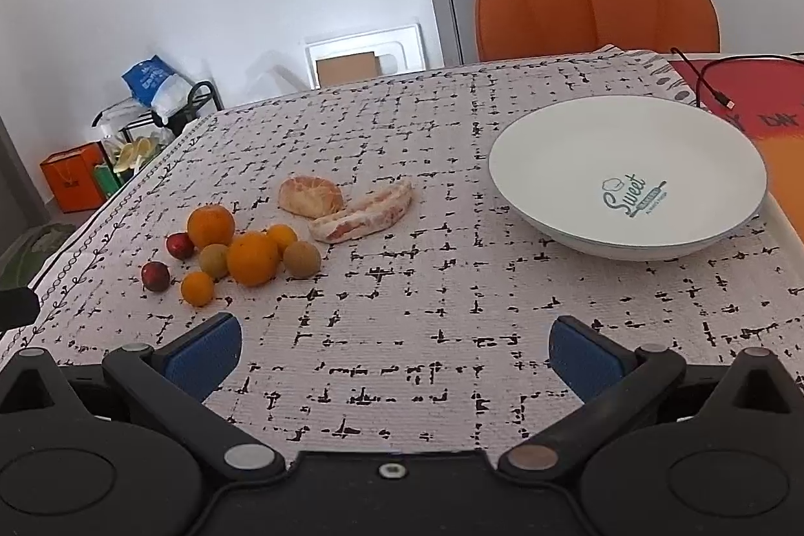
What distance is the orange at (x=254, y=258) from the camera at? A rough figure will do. around 0.32 m
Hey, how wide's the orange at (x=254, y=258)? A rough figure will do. around 0.04 m
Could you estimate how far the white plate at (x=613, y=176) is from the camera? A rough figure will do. around 0.34 m
